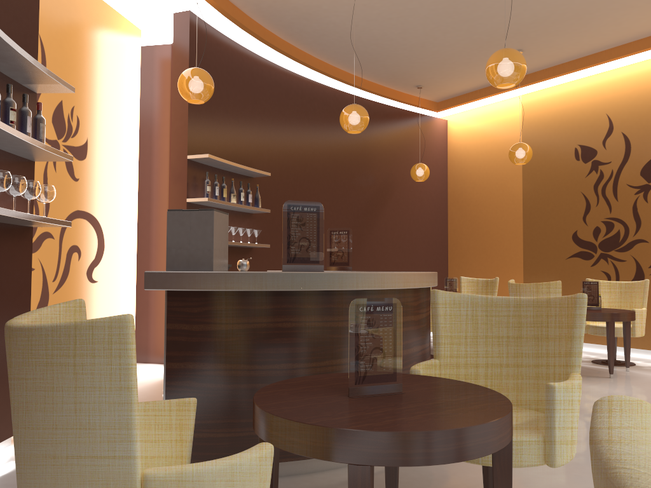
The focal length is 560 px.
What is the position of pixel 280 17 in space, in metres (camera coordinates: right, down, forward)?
(-0.52, -2.60, 6.47)

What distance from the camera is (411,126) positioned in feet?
31.3

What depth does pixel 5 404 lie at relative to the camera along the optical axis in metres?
3.31

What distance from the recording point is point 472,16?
252 inches

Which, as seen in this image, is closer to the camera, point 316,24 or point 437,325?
point 437,325

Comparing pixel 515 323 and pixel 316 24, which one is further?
pixel 316 24

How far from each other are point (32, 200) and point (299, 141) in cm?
457

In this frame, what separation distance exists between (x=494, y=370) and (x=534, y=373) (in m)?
0.19

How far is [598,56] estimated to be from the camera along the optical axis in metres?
7.44

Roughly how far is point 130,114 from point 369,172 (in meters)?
3.92

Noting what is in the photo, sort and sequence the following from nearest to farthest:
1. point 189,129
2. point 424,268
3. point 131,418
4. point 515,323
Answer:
point 131,418, point 515,323, point 189,129, point 424,268

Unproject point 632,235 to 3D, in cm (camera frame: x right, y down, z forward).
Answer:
(406, -11, 744)

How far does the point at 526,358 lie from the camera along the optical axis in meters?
2.70

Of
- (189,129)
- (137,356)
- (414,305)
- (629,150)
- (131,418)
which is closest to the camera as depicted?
(131,418)

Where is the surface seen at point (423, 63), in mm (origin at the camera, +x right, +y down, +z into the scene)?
(1367, -2526, 7900)

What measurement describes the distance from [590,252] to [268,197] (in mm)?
4553

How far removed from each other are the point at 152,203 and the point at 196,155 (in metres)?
1.27

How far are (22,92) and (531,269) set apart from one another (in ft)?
24.0

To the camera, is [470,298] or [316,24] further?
[316,24]

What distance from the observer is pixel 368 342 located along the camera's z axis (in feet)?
6.44

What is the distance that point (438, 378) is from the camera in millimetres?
2265

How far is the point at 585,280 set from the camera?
6.36 m

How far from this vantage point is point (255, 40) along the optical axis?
268 inches
